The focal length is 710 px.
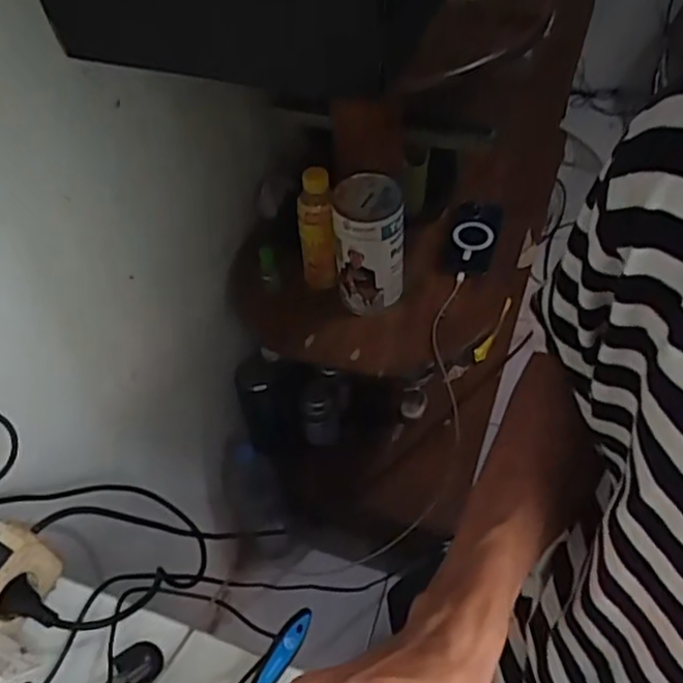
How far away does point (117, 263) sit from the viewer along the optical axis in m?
0.921

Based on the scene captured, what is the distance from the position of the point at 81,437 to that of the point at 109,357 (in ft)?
0.445

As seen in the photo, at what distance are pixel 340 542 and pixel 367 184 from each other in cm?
75.7

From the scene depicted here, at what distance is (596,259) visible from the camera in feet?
1.078

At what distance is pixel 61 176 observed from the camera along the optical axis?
0.835 metres

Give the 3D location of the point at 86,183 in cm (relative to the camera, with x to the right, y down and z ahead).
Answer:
(-30.7, -19.0, 85.4)

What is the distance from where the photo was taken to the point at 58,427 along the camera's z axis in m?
1.015

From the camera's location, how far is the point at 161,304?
0.982m

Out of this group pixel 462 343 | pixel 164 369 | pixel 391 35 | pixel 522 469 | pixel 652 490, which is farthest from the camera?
pixel 164 369

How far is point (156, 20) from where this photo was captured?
2.543 feet

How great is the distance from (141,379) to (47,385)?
12.9 centimetres

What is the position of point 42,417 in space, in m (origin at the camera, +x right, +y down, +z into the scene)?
(-0.421, 0.107, 1.000)

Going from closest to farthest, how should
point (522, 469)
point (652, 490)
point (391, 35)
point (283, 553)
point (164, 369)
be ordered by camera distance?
point (652, 490) < point (522, 469) < point (391, 35) < point (164, 369) < point (283, 553)

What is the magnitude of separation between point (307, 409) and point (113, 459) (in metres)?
0.316

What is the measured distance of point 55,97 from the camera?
2.380ft

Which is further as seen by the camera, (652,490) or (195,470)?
(195,470)

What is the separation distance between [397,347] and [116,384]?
415 millimetres

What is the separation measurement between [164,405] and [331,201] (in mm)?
437

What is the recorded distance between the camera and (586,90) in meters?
2.182

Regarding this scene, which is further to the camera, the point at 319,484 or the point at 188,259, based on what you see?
the point at 319,484

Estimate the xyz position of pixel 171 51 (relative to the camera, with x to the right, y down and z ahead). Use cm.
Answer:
(-20.6, -35.2, 85.9)

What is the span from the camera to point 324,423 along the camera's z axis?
1.202 metres

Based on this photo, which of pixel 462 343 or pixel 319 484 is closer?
pixel 462 343
